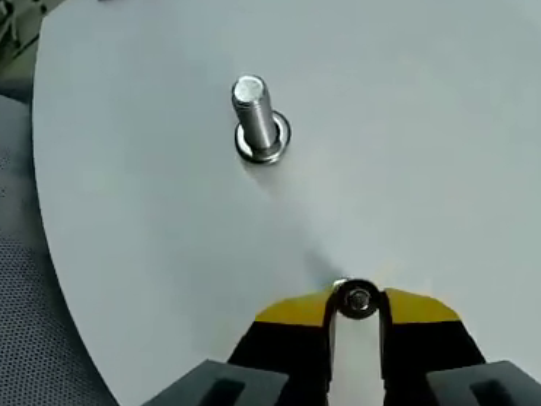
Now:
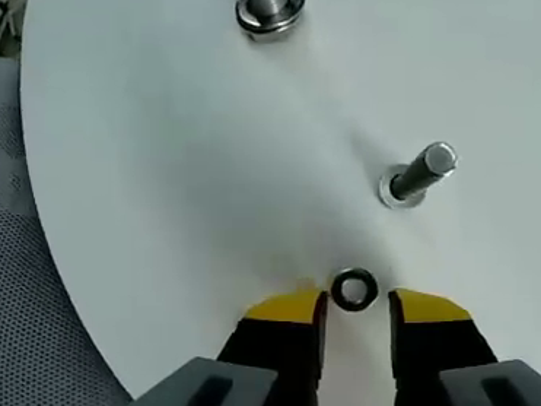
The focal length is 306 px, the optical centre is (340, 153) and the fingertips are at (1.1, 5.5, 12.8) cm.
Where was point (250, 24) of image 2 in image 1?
[245, 152]
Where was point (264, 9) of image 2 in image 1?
[258, 144]
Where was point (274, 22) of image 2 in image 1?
[266, 155]
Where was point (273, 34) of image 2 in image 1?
[265, 164]
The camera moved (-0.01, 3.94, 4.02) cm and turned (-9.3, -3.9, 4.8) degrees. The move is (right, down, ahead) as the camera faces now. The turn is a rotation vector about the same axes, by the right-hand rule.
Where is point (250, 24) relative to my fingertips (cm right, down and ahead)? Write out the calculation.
In image 1: (245, 152)
Lens distortion: too large to triangulate
Estimated depth ≈ 13.9 cm
Right of the camera ≈ -4.5 cm
Down from the camera ≈ -6.5 cm
From the fingertips = (right, down, depth) − fingertips = (-4.5, -6.5, 13.9) − (1.1, 5.5, 12.8) = (-5.6, -12.0, 1.1) cm
Between the fingers? no
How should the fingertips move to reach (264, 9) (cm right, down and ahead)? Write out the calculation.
In image 1: (258, 144)
Lens distortion: too large to triangulate
Estimated depth ≈ 13.4 cm
Right of the camera ≈ -3.7 cm
Down from the camera ≈ -7.0 cm
From the fingertips = (right, down, depth) − fingertips = (-3.7, -7.0, 13.4) − (1.1, 5.5, 12.8) = (-4.8, -12.5, 0.6) cm
Between the fingers? no
